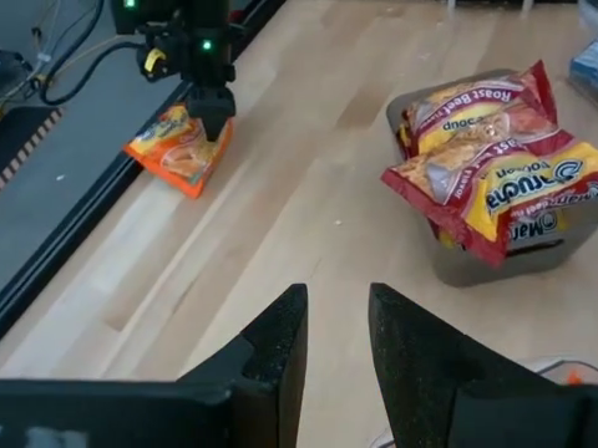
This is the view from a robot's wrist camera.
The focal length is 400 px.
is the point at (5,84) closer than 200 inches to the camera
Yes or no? Yes
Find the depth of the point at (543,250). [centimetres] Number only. 33.1
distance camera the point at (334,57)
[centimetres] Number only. 62.4
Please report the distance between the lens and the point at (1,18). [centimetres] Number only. 329.2
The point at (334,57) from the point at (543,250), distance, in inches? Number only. 17.0
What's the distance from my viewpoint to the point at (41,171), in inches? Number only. 83.3
